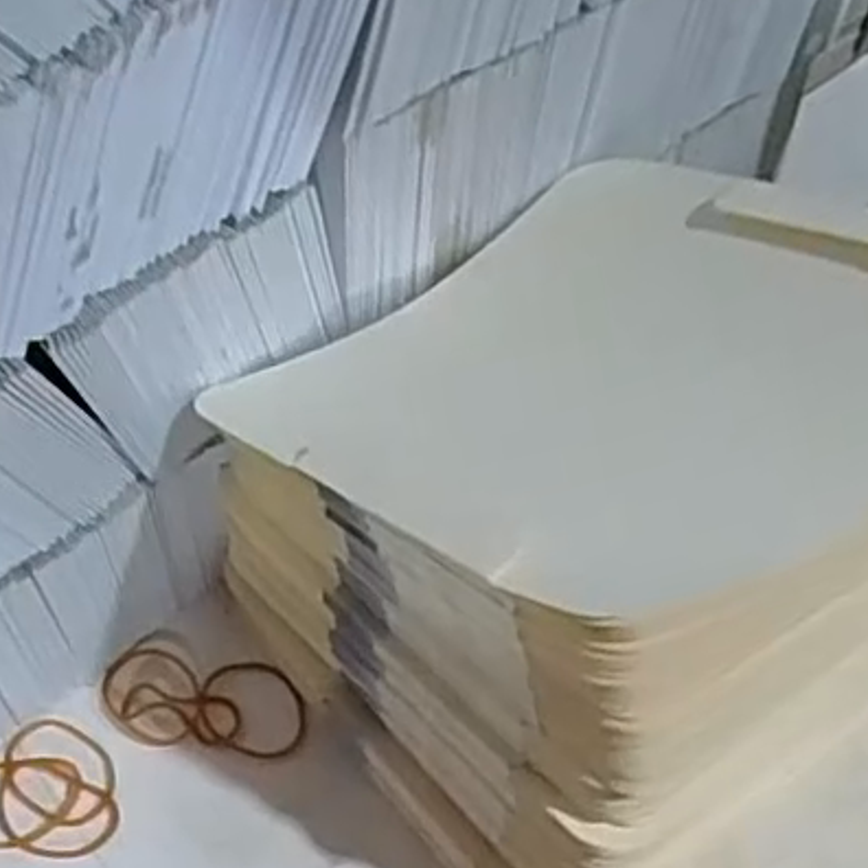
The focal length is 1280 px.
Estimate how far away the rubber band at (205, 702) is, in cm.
42.6
